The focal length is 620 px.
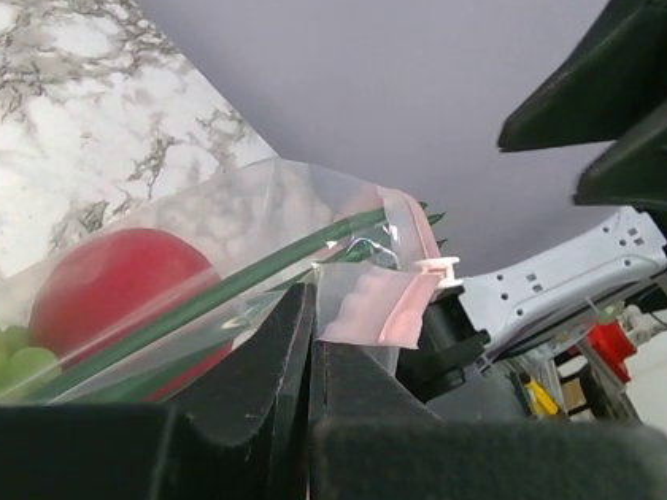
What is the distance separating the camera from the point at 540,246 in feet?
2.762

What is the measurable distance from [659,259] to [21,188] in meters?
0.504

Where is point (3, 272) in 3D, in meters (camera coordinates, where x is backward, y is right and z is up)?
(-0.391, -0.207, -0.014)

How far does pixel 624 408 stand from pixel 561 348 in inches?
41.95

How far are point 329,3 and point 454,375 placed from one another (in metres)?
0.443

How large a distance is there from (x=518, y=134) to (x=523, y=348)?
695 millimetres

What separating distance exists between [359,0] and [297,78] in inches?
4.66

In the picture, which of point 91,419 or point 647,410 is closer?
point 91,419

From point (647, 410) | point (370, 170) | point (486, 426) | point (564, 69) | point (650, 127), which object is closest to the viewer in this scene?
point (486, 426)

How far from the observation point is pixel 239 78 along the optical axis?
2.501 feet

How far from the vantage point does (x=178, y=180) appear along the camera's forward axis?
1.922 feet

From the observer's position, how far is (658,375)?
9.019 feet

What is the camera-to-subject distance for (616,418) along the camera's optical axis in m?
1.876

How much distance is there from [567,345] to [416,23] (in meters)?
0.667

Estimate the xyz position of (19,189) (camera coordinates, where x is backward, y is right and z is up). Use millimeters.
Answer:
(-434, -220, 42)

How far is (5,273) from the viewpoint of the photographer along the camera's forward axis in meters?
0.391

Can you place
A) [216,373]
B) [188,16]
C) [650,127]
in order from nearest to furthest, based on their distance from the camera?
[216,373] → [650,127] → [188,16]

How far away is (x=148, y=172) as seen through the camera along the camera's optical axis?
1.833 ft

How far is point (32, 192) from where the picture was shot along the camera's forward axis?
444mm

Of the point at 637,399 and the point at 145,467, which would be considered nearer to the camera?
the point at 145,467

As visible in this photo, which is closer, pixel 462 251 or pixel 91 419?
pixel 91 419

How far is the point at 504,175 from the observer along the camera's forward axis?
2.594 feet

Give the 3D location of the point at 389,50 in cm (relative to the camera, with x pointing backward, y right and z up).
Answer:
(-72.6, 6.6, 23.6)
